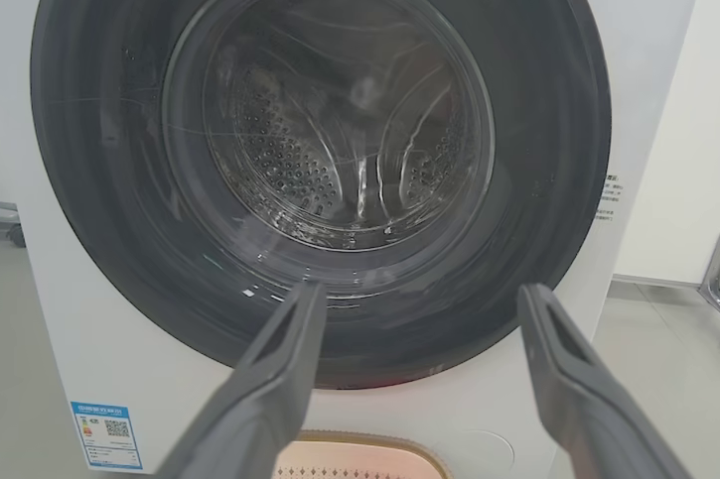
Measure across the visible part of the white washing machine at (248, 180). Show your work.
Physical size: about 55.0 cm
Opposite edges: (18, 180), (639, 180)
Size in pixels = 639 - 18 = 621 px
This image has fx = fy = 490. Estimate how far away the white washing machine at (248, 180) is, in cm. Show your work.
Distance from the camera = focal length * physical size / size in pixels = 490 * 55.0 / 621 = 43.4 cm
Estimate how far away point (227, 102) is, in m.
0.43
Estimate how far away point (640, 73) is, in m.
0.40
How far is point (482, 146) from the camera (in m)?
0.42
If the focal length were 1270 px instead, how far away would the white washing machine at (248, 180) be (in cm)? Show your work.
Distance from the camera = focal length * physical size / size in pixels = 1270 * 55.0 / 621 = 112.5 cm
